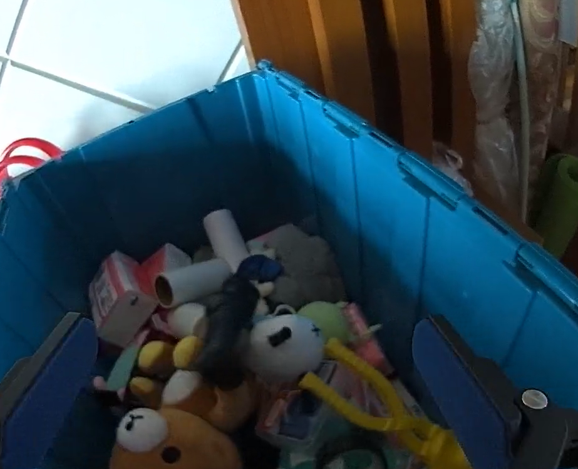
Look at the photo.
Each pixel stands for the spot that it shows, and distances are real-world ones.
Going straight from the spot at column 98, row 194 to the spot at column 552, row 303 covers 53.1 cm.
In the real scene, the spot at column 264, row 179 and the spot at column 477, row 214 are separated by 40.6 cm, point to point.
Relative to the camera, the spot at column 264, row 179 sits at a depth of 59.1 cm.
Between the spot at column 577, row 156 and the spot at column 313, row 213, the object deeper in the scene is the spot at column 577, row 156.
From the lens, the spot at column 98, row 194 is about 49.3 cm away.
